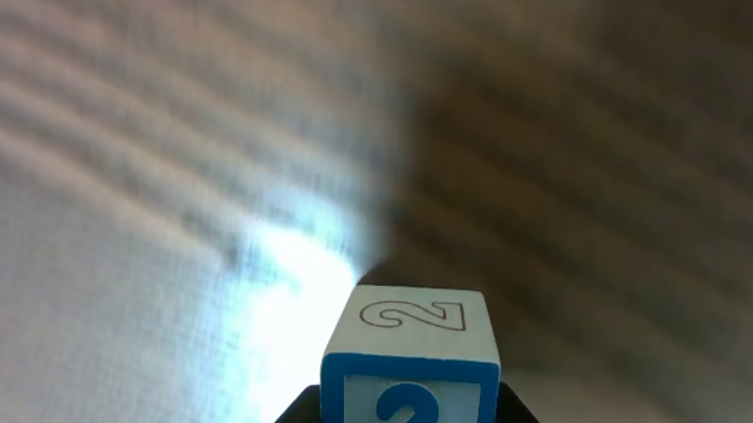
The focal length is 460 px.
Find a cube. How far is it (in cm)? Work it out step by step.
Pixel: (412, 367)
Opposite edges: (322, 387), (496, 397)
Apparent size = √((496 - 322)² + (397 - 387)²) = 174 px
Actual size ≈ 3.0 cm
Distance = focal length × actual size / apparent size = 460 × 3.0 / 174 = 7.9 cm
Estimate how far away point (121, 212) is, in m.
0.106
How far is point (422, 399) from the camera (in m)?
0.079
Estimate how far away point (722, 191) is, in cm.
9.2
